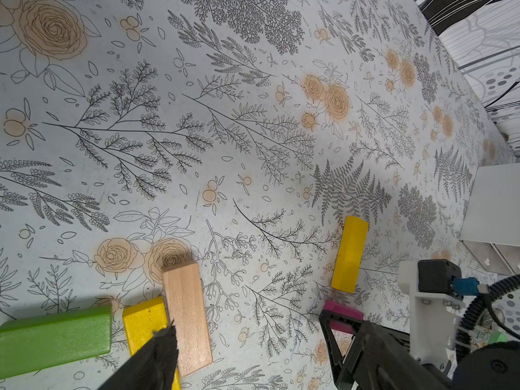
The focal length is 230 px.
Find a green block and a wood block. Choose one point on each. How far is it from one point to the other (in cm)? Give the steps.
Green block: at (38, 343), depth ~ 15.5 cm
Wood block: at (181, 277), depth ~ 19.8 cm
Gap in the image plane ~ 8.7 cm
Depth gap = 19.8 - 15.5 = 4.3 cm
Total distance = sqrt(gap in the image plane**2 + depth gap**2) = sqrt(8.7**2 + 4.3**2) = 9.7 cm
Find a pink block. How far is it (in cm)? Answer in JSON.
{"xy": [335, 307], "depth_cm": 29.6}
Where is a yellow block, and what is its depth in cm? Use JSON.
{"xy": [356, 228], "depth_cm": 30.1}
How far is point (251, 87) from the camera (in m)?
0.239
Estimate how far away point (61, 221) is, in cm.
16.9
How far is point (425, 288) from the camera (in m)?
0.225
